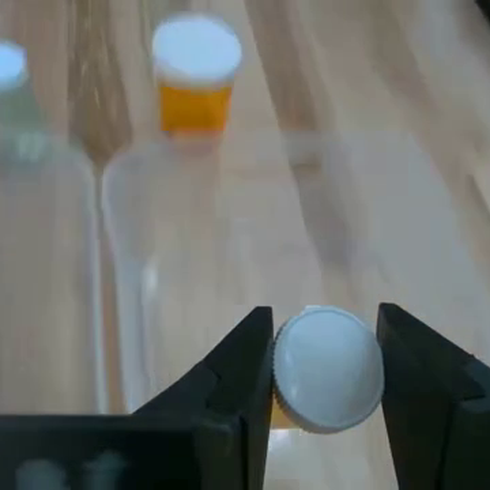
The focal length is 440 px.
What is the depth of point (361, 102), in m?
0.32
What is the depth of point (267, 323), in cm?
9.5
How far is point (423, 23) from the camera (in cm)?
38.1
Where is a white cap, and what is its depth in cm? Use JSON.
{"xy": [327, 347], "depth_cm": 9.5}
